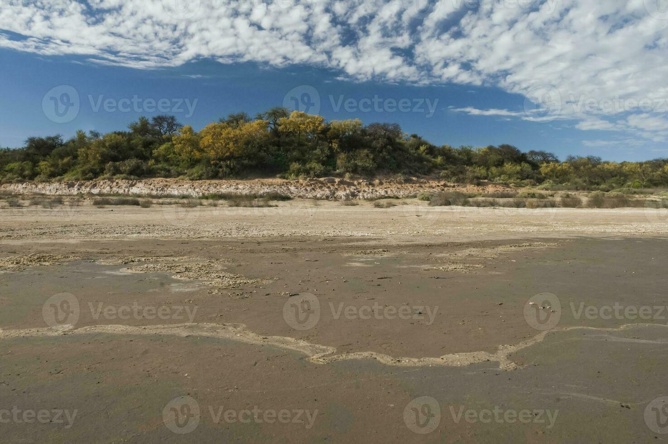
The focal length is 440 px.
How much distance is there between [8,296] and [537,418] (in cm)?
661

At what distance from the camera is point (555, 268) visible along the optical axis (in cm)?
827

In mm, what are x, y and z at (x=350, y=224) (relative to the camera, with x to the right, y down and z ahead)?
(607, 76, 16266)

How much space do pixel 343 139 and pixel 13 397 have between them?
127ft

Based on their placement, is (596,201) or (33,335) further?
(596,201)

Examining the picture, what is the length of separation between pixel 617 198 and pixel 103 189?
120 feet

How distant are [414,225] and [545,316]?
10.5 metres

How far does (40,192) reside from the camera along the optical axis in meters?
35.4

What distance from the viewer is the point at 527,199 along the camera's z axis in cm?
2825

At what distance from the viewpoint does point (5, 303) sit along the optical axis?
18.5ft

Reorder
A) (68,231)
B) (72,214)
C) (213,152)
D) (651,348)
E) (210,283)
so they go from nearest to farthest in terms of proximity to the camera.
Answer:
(651,348) < (210,283) < (68,231) < (72,214) < (213,152)

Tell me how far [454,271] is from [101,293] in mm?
5740

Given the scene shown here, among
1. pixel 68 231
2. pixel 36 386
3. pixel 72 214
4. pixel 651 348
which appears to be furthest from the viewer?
pixel 72 214

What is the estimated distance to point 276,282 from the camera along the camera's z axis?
23.1ft

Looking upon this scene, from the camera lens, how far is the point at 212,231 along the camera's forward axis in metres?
13.4

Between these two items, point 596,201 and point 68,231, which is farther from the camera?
point 596,201

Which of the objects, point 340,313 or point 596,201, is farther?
point 596,201

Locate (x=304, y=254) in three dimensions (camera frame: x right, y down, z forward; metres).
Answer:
(-0.65, 0.72, 9.68)

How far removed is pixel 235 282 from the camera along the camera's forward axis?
6969 millimetres

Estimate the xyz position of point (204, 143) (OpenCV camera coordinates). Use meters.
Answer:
(-10.94, -6.58, 36.78)

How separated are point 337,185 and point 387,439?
3133cm

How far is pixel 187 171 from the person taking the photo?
117ft

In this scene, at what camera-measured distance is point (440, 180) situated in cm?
3778
